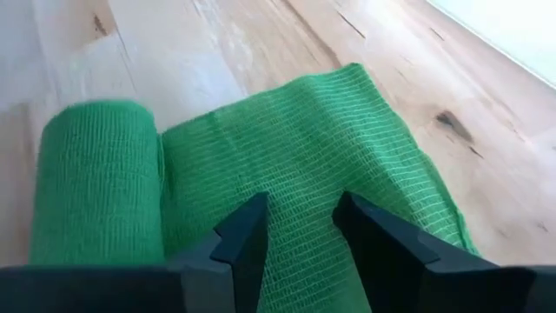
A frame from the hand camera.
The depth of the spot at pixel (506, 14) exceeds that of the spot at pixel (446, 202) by 2.8 cm.
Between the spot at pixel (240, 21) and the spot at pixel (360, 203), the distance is 10.7 cm.
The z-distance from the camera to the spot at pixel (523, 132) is 10.9 cm.
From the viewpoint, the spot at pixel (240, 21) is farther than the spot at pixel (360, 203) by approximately 4.6 cm.
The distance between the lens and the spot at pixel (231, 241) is 6.8 cm.
